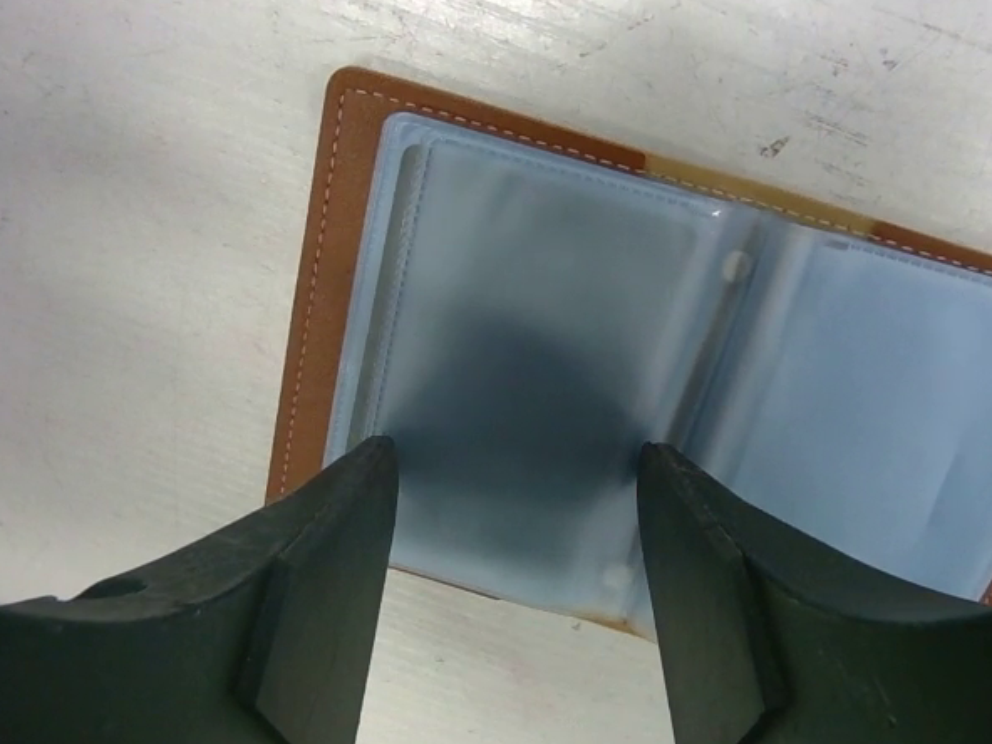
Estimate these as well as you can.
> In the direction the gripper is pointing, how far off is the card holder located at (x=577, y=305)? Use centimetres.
1.6
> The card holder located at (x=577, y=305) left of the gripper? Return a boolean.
false
